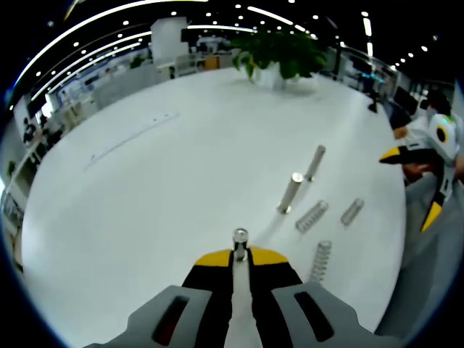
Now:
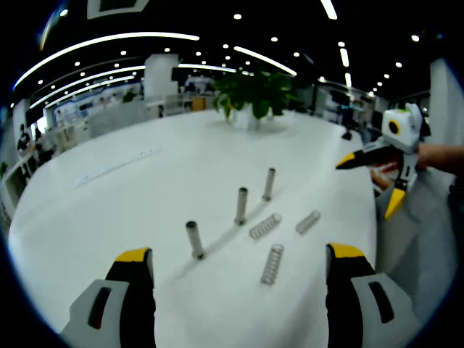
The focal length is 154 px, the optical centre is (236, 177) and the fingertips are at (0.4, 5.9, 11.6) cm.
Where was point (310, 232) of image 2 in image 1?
[354, 223]
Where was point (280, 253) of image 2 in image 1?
[328, 250]
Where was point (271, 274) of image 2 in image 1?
[319, 275]
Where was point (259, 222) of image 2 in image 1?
[306, 212]
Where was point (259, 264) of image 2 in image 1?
[307, 262]
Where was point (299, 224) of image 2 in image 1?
[344, 214]
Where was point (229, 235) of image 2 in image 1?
[274, 225]
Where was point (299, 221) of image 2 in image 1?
[344, 210]
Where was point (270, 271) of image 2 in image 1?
[319, 272]
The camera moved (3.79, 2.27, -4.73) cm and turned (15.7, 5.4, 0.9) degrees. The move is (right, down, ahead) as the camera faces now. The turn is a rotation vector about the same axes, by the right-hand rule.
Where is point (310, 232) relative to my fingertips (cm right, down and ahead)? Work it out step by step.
Same point in image 1: (354, 223)
Lens distortion: too large to triangulate
Depth ≈ 20.0 cm
Right of the camera ≈ 10.9 cm
Down from the camera ≈ 8.1 cm
Offset = (right, down, depth) - fingertips = (10.9, 8.1, 20.0) - (0.4, 5.9, 11.6) = (10.5, 2.2, 8.4) cm
If I closed now, would that point be between the fingertips? no
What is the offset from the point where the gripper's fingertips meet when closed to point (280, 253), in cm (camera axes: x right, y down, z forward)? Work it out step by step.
Same point in image 1: (328, 250)
Lens distortion: too large to triangulate
Depth ≈ 17.2 cm
Right of the camera ≈ 5.4 cm
Down from the camera ≈ 9.5 cm
Offset = (right, down, depth) - fingertips = (5.4, 9.5, 17.2) - (0.4, 5.9, 11.6) = (5.0, 3.6, 5.6) cm
If I closed now, would that point be between the fingertips? no
